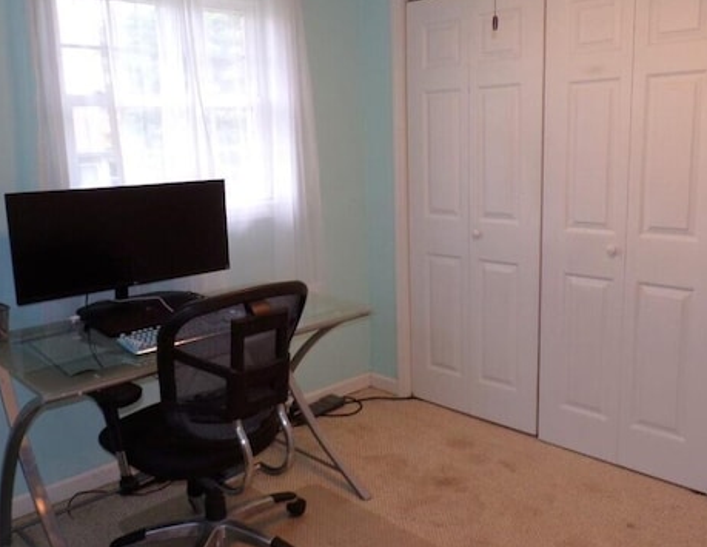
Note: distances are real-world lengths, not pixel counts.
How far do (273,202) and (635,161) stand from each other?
5.11 ft

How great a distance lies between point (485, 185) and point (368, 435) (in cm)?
130

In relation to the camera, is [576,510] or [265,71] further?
[265,71]

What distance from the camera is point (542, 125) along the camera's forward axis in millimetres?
2926

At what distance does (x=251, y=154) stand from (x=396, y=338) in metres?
1.29

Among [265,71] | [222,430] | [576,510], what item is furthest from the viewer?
[265,71]

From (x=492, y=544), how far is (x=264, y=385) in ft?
3.33

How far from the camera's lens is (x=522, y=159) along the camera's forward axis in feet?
9.89

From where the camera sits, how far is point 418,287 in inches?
141

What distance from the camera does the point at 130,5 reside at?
2579 millimetres

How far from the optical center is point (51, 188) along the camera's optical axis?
7.98 ft

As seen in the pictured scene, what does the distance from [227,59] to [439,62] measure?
1.01 meters

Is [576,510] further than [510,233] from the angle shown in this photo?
No

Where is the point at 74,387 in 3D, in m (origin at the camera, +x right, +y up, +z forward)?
(-0.77, -0.31, 1.87)

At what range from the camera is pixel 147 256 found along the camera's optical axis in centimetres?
256

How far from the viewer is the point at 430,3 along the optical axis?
10.6ft

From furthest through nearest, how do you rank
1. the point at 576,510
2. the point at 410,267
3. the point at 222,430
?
the point at 410,267 → the point at 576,510 → the point at 222,430

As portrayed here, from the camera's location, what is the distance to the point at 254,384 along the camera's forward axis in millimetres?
2009

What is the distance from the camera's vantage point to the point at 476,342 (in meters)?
3.37

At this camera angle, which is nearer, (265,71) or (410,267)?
(265,71)

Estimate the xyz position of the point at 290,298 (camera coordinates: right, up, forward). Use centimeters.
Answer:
(-19, -7, 208)

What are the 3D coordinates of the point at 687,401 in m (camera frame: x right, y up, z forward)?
(1.30, -0.50, 2.67)

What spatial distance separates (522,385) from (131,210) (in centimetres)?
192
